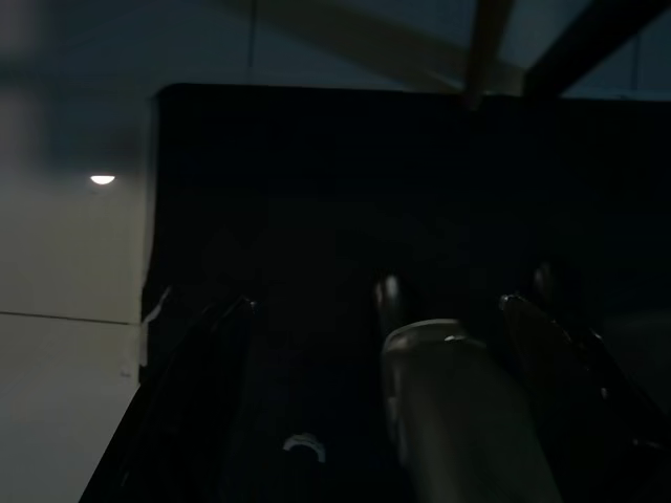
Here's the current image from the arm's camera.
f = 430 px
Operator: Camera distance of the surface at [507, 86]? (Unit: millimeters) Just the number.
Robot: 645
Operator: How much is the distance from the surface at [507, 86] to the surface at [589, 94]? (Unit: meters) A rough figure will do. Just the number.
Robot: 0.12
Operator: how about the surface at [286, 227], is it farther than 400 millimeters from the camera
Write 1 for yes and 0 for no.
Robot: 1
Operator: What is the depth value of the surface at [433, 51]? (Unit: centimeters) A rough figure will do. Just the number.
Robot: 65
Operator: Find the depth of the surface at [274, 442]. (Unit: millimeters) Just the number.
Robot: 665
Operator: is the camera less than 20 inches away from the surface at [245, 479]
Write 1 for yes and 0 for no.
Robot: 0
